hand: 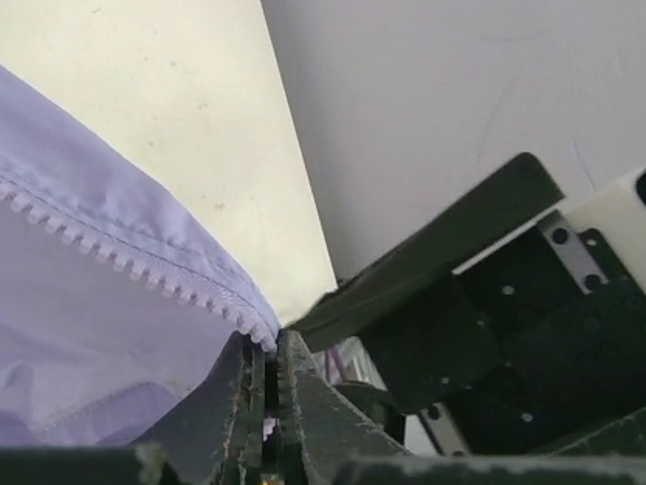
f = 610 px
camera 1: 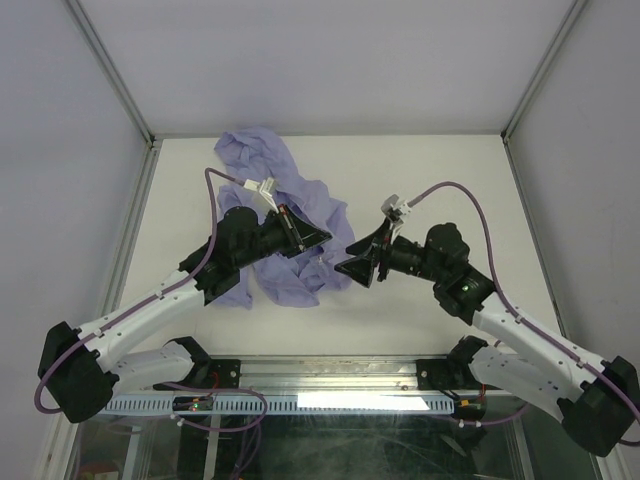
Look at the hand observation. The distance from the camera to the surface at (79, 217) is 13.8 centimeters.
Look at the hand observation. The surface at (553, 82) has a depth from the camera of 66.8 centimeters.
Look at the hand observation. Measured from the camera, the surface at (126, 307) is 17.4 centimeters away.
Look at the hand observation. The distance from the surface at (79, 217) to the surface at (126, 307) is 4.4 centimeters.
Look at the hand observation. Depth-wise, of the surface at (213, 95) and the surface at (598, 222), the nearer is the surface at (598, 222).
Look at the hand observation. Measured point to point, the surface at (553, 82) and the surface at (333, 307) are 55.5 centimeters apart.
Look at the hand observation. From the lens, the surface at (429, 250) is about 21.4 centimeters away.
